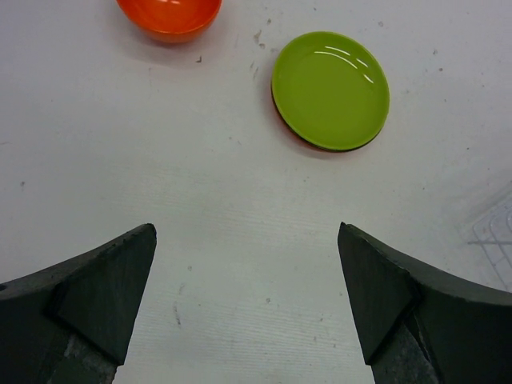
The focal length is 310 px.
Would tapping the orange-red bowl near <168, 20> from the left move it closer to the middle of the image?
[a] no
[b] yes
b
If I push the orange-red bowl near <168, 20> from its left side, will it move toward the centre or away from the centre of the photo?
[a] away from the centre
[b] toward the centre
b
